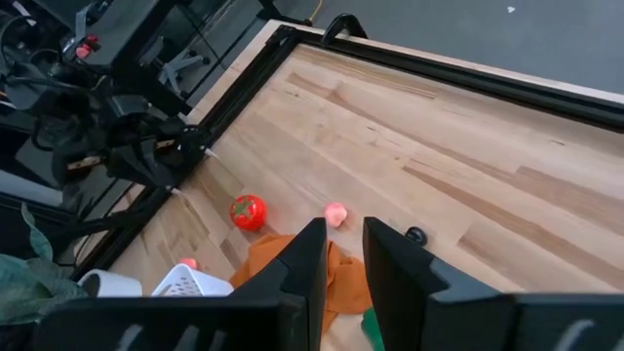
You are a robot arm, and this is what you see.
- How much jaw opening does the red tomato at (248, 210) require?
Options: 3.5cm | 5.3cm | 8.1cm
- 5.3cm
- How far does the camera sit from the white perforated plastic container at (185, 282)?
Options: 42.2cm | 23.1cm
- 42.2cm
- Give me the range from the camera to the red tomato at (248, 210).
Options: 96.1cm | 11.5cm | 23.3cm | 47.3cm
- 47.3cm
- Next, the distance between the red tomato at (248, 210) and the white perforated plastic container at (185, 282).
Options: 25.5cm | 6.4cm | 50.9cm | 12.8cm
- 12.8cm
